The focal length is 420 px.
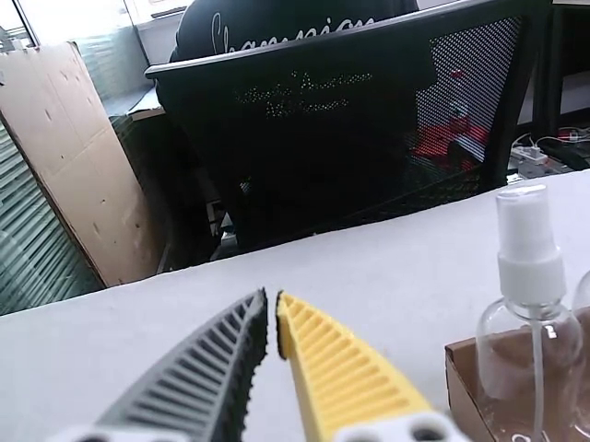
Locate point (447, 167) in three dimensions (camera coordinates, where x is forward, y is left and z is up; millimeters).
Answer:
(609, -223, 81)

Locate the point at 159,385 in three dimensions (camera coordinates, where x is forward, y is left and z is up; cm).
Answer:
(9.3, 3.0, -3.6)

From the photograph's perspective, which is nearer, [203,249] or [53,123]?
[53,123]

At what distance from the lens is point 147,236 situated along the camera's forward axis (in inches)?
45.99

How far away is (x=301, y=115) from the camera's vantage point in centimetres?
52.4

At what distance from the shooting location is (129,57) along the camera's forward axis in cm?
146.8

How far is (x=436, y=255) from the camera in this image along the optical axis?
1.234 ft

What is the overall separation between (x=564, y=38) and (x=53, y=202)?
174.8cm

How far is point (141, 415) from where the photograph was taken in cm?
8.5

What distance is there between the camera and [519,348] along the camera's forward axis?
0.170 meters

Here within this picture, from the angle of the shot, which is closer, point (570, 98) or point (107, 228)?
point (107, 228)

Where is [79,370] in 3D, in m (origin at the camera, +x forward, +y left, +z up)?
(0.339, 0.175, -0.121)

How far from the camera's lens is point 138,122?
131.0 centimetres

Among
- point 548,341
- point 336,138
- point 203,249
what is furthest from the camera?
point 203,249

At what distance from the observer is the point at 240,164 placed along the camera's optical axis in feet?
1.874

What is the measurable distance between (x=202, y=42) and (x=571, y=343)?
70.7 centimetres

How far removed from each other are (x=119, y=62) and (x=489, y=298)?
1.415 metres

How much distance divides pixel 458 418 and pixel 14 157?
83.0cm

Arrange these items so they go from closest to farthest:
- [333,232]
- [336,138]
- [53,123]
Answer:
1. [333,232]
2. [336,138]
3. [53,123]

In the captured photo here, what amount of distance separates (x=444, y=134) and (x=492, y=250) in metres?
0.253

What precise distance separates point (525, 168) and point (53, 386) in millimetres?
1726

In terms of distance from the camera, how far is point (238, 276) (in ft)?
1.335

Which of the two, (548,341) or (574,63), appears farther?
(574,63)
